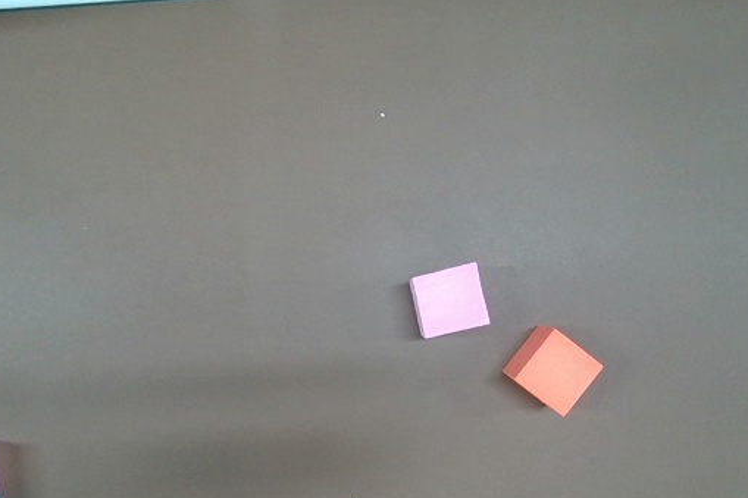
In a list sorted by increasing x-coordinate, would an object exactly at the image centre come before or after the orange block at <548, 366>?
Before.

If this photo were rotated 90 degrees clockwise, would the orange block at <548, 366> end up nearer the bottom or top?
Bottom.

